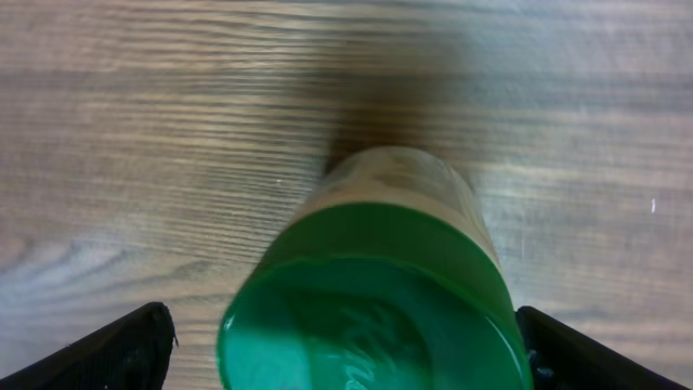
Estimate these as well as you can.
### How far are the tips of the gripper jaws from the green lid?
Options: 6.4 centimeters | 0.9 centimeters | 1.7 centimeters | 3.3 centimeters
3.3 centimeters

